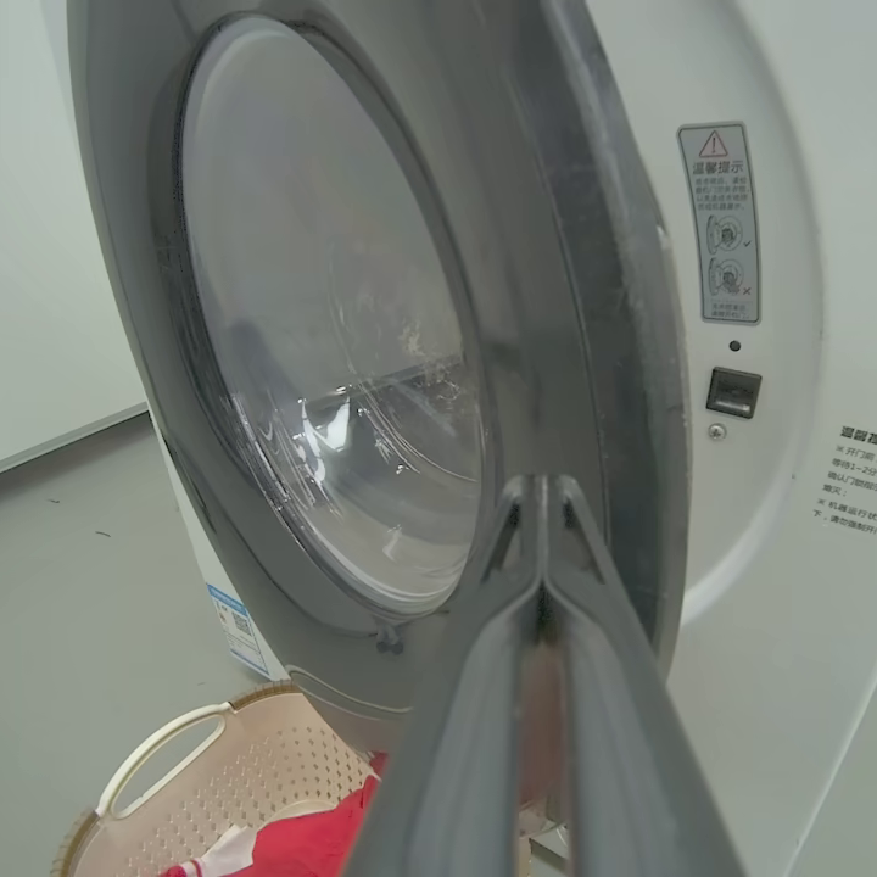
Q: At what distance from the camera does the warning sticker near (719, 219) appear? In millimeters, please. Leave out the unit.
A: 243
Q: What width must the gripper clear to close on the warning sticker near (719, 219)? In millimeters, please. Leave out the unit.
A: 22
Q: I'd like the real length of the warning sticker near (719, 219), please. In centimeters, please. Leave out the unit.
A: 7.7
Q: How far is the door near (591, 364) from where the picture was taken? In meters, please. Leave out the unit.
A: 0.128
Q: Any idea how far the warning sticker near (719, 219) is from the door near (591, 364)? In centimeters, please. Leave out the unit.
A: 15.5
